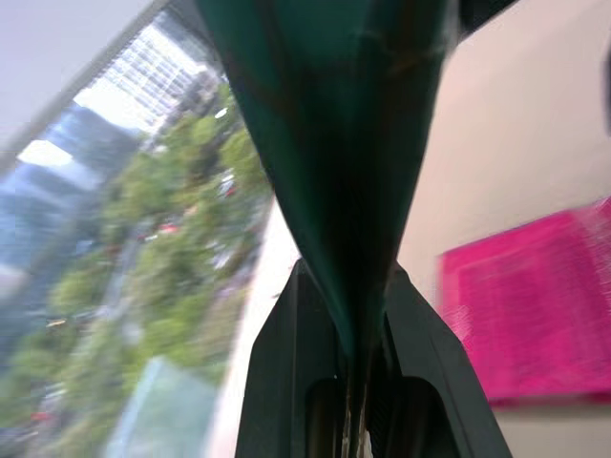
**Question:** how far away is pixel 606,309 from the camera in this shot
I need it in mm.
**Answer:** 209 millimetres

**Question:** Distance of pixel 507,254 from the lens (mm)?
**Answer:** 276 millimetres

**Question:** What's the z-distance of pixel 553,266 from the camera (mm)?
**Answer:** 245 millimetres

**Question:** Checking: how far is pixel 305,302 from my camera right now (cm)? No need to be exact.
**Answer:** 7 centimetres

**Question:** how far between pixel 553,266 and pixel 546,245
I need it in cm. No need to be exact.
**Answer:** 2 centimetres

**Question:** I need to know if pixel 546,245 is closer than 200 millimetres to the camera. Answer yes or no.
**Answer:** no

